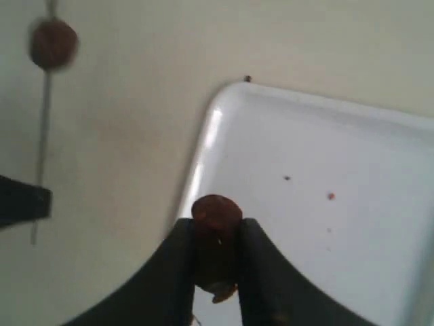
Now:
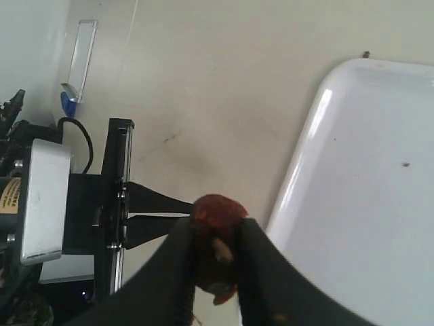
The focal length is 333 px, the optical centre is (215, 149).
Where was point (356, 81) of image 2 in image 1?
[242, 102]
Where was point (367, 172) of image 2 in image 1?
[256, 184]
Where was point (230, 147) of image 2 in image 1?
[122, 165]
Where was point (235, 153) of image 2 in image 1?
[127, 171]
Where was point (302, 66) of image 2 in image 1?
[192, 85]
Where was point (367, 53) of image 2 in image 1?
[249, 77]
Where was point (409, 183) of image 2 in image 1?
[291, 192]
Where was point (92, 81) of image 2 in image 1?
out of view
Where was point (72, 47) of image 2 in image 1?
out of view
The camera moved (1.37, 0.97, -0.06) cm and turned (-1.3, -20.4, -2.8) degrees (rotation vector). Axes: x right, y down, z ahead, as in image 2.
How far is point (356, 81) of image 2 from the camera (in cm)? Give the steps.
Same point in image 1: (242, 102)
Lens distortion: small
With the camera's turn undone = (242, 102) rotated by (1.3, 20.4, 2.8) degrees = (374, 94)
Disparity in x = 374 − 356 = 18 px
Pixels from centre = 374 − 215 = 159 px
Depth = (focal length × move right − pixels from centre × move ahead) / disparity = (333 × 1.37 − 159 × (-0.06)) / 18 = (456.21 − (-9.54)) / 18 = 465.75 / 18 = 25.9 cm
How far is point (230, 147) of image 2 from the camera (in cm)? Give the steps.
Same point in image 1: (122, 165)
Lens distortion: small
With the camera's turn undone = (122, 165) rotated by (1.3, 20.4, 2.8) degrees = (242, 155)
Disparity in x = 242 − 230 = 12 px
Pixels from centre = 242 − 215 = 27 px
Depth = (focal length × move right − pixels from centre × move ahead) / disparity = (333 × 1.37 − 27 × (-0.06)) / 12 = (456.21 − (-1.62)) / 12 = 457.83 / 12 = 38.2 cm
